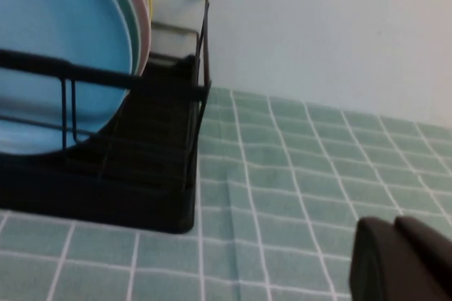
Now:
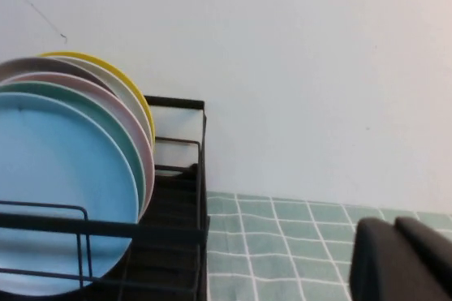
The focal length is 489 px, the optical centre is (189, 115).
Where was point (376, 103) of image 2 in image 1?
out of view
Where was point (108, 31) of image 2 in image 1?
out of view
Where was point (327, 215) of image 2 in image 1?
[324, 116]
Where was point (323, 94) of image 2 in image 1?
out of view
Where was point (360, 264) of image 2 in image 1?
on the gripper
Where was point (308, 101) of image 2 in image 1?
out of view
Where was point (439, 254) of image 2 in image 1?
on the gripper
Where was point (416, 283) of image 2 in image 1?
on the gripper
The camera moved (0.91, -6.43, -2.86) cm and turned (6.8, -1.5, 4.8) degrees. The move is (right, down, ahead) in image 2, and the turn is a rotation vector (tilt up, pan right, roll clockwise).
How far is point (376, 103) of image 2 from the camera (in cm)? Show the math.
Same point in image 1: out of view, so can't triangulate
Depth ≈ 54.5 cm
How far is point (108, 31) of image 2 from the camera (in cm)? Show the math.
Same point in image 1: out of view, so can't triangulate
Depth ≈ 50.4 cm
